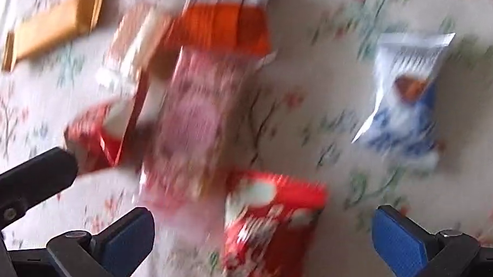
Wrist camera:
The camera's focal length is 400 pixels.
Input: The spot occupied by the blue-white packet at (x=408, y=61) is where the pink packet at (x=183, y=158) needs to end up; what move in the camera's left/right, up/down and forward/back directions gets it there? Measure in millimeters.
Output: 99 mm to the right / 43 mm up / 10 mm back
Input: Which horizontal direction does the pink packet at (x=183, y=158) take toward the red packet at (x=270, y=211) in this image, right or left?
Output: Right
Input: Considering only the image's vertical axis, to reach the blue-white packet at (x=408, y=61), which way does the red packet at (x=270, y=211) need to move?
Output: Up
